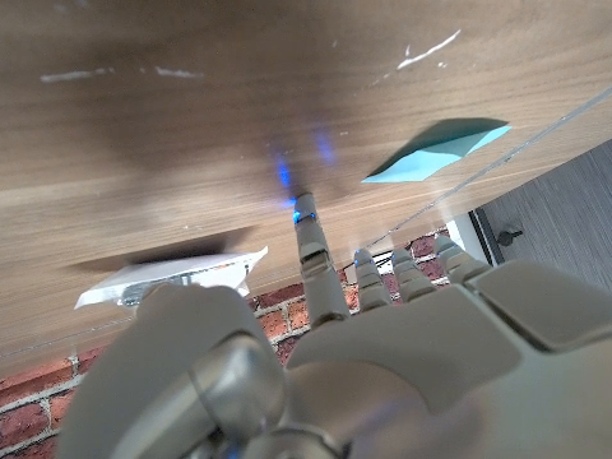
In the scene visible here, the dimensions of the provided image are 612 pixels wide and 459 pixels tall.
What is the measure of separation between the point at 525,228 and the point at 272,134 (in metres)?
1.836

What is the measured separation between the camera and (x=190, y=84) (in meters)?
0.086

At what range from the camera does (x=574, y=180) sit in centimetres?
123.6

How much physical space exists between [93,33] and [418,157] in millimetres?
164

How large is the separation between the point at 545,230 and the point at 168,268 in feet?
5.912

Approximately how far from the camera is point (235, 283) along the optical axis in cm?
22.1

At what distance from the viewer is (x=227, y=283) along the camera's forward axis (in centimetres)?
21.5

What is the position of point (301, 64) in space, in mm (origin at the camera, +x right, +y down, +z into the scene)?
(-1, -47, 89)

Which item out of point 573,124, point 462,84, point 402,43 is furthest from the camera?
point 573,124

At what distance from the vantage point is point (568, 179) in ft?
4.127

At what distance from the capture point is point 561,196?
129.4cm

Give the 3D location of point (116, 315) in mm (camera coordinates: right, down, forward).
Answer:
(-230, 98, 369)

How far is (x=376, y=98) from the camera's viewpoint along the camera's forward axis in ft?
0.381

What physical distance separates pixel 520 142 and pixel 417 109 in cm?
16.2

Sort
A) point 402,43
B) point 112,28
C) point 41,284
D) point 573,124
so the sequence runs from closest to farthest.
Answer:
point 112,28 → point 402,43 → point 41,284 → point 573,124

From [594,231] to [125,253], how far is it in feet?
5.768

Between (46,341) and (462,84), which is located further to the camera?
(46,341)

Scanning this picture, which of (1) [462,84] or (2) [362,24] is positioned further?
(1) [462,84]

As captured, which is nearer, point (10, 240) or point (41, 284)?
point (10, 240)

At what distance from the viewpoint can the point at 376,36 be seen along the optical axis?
0.087 m

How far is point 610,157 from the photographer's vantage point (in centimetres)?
111.1

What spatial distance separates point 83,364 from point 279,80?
0.745 metres

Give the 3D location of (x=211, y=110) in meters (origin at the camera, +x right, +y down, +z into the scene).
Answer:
(-0.030, -0.036, 0.097)
